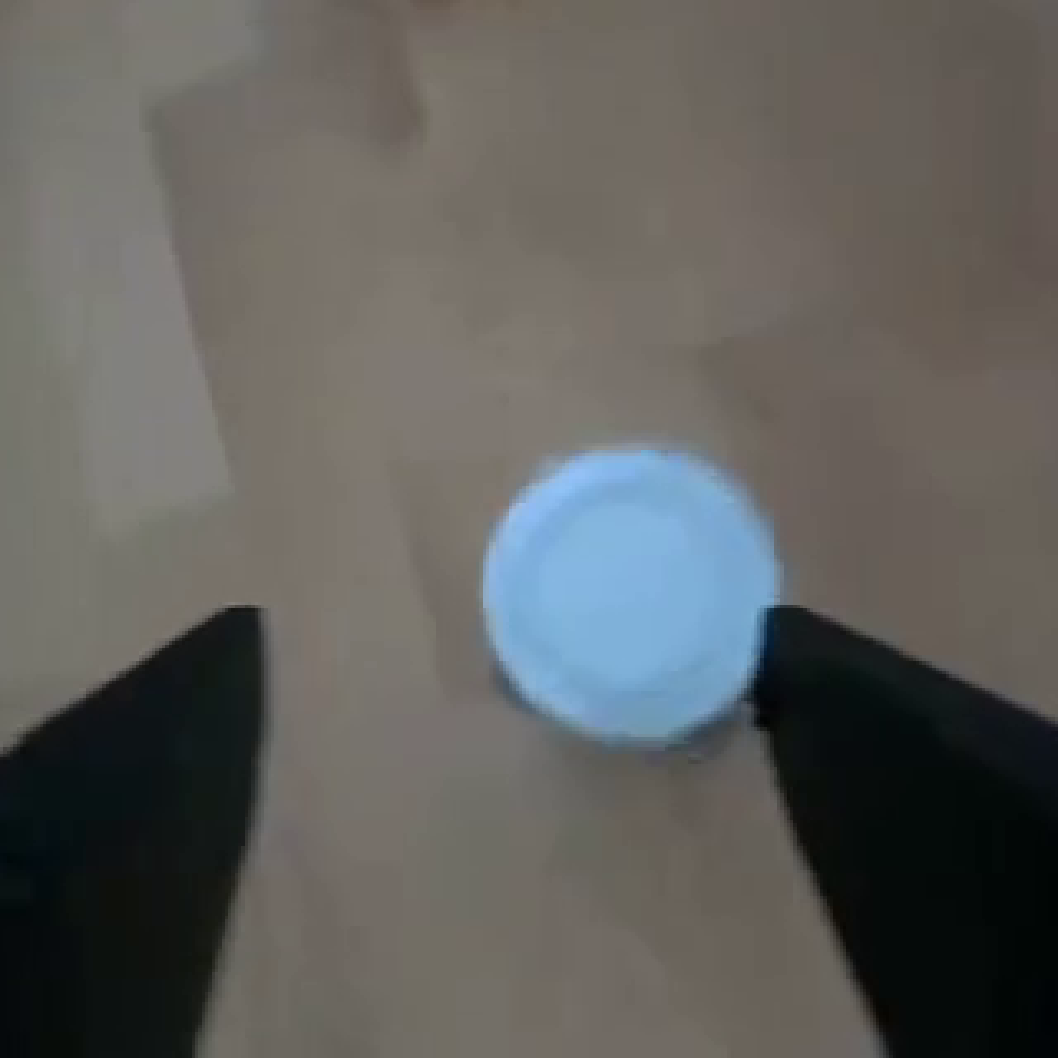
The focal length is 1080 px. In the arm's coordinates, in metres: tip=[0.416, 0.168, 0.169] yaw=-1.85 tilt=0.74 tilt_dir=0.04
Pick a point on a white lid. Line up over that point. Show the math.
White lid: at (626, 560)
Where the gripper would land: (587, 709)
Offset right in the picture ≈ 0.007 m
Offset up in the picture ≈ 0.022 m
Picture right, in the arm's axes = (cos(yaw), sin(yaw)) = (cos(-1.85), sin(-1.85)) = (-0.276, -0.961)
Picture up, in the arm's axes = (-sin(yaw), cos(yaw)) = (0.961, -0.276)
Move = offset right * picture right + offset up * picture up = 0.007 * (-0.276, -0.961) + 0.022 * (0.961, -0.276) = (0.019, -0.013) m
Target = tip + move = (0.416, 0.168) + (0.019, -0.013) = (0.435, 0.155) m
Distance to move = sqrt(0.019^2 + (-0.013)^2) = 0.023 m
Lined up before the move (within 0.02 m)? 0.023 >= 0.02, so no
